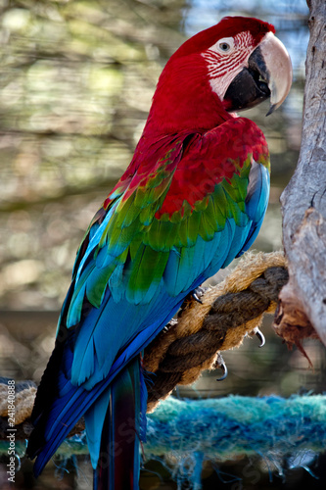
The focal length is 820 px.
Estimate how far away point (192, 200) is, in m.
0.931
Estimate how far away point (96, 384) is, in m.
0.860
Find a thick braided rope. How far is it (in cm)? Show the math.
Position in the image: (214, 324)
Endpoints: (148, 387), (283, 258)
Span in pixels = √((283 - 148)² + (387 - 258)²) = 187 px
True span ≈ 20.0 cm
Depth = focal length · true span / span in pixels = 820 · 20.0 / 187 = 87.7 cm
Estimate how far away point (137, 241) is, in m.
0.921
